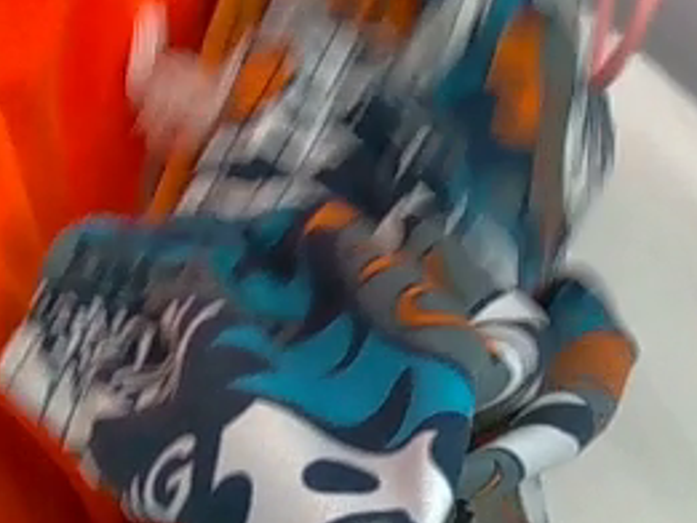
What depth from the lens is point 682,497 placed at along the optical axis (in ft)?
1.67

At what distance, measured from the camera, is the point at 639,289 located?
0.62 m

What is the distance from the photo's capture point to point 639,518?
494 millimetres

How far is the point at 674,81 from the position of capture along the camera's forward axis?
851 mm

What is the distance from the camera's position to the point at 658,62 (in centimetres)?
89.2

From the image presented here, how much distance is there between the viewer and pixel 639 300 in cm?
60.8

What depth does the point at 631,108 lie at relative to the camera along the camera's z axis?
0.75m
